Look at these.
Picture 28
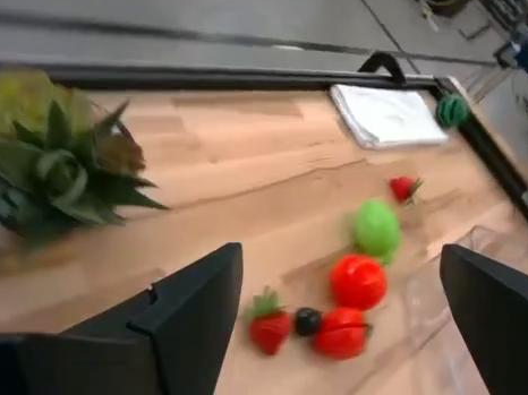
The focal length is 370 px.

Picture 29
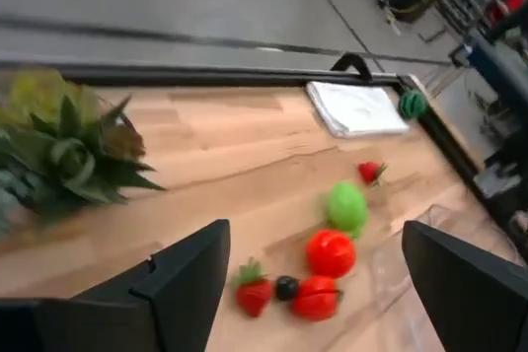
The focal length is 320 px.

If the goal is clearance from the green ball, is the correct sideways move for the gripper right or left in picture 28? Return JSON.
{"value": "left"}

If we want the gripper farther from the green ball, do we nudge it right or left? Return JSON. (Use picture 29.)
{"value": "left"}

